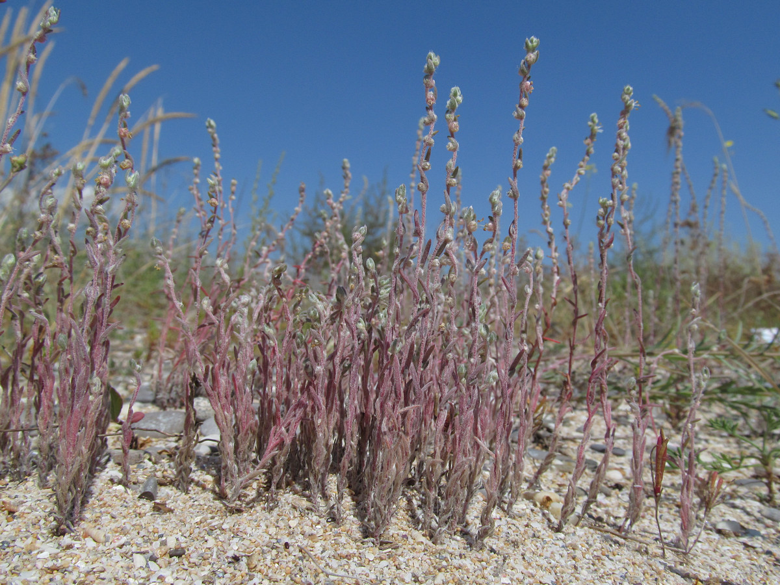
Give me the depth of the gray stone seen at [160, 424]. Give it in cm.
Approx. 29.2 centimeters.
